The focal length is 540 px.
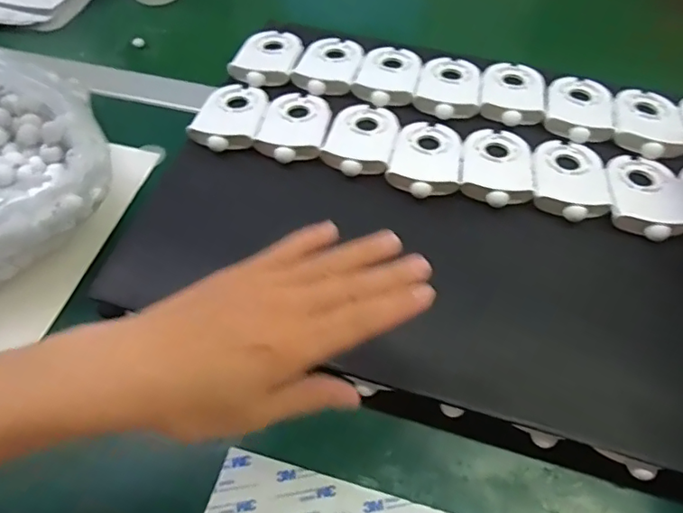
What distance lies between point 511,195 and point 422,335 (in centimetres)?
13.1

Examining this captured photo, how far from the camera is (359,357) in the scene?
1.340ft

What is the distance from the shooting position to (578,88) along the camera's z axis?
0.518 meters

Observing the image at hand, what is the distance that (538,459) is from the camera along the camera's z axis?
1.153 feet

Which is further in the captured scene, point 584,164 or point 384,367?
point 584,164

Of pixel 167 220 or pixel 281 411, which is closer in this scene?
pixel 281 411

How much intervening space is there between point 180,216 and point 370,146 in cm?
17.0

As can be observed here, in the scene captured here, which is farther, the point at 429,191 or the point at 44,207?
the point at 429,191

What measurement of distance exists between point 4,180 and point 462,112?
0.379m

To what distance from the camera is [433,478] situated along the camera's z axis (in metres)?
0.349

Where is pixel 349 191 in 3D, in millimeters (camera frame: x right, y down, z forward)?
(7, -54, 458)

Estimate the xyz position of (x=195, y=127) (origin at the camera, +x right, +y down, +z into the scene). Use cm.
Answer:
(-12.6, -11.0, 46.7)

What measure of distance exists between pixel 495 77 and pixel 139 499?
18.34 inches

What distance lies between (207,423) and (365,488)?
0.477ft

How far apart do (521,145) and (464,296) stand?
0.152 metres

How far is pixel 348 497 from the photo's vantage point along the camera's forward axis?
1.132ft

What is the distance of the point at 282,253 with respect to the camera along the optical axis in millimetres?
294

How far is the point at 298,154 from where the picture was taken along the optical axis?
0.461 metres

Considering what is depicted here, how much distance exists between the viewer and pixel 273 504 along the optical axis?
342mm

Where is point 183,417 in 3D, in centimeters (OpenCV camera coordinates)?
(-7.1, 7.3, 24.5)

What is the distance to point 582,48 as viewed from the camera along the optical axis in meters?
0.865

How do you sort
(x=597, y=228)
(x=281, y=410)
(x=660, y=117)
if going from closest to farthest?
(x=281, y=410), (x=597, y=228), (x=660, y=117)

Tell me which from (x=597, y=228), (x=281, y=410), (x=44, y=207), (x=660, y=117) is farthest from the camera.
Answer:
(x=660, y=117)
